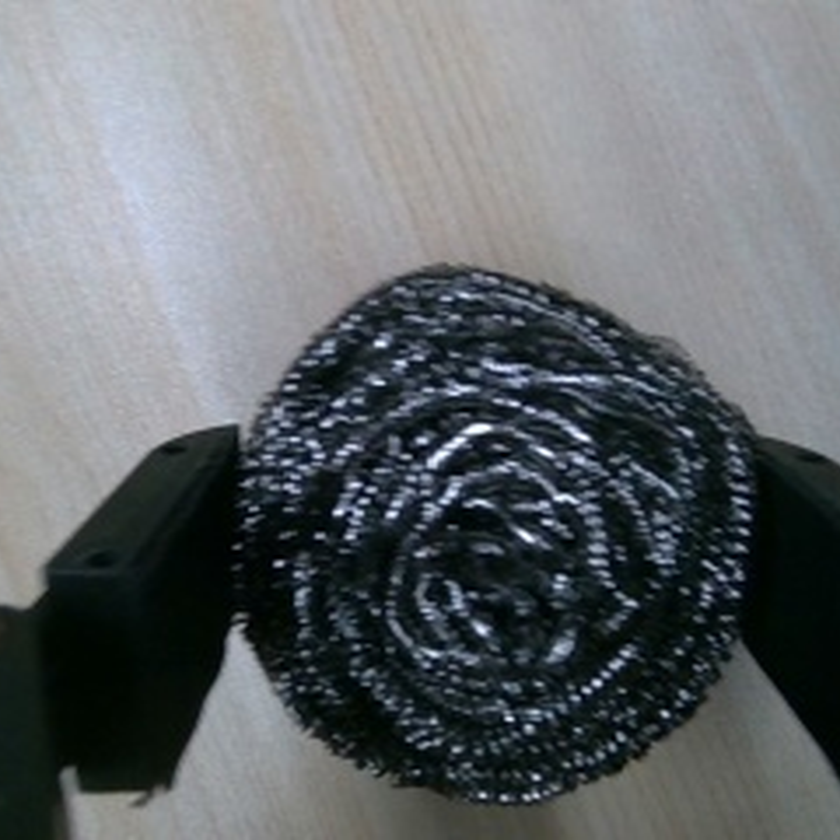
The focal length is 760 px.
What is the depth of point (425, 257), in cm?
11.2
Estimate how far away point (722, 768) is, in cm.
11.3
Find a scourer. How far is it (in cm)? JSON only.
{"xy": [502, 474], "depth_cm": 6.3}
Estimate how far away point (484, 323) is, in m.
0.067
